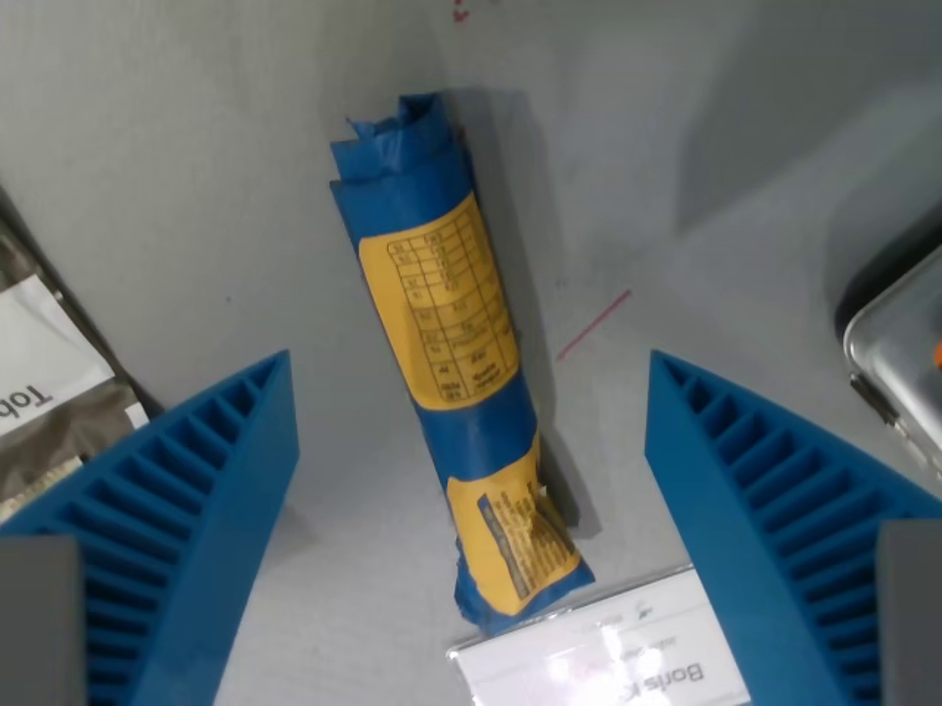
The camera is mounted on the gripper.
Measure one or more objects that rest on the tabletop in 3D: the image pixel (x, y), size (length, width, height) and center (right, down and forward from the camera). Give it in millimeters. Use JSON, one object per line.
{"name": "blue and yellow packet", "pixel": [404, 193], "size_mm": [148, 37, 34], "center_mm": [-1, 7, 246]}

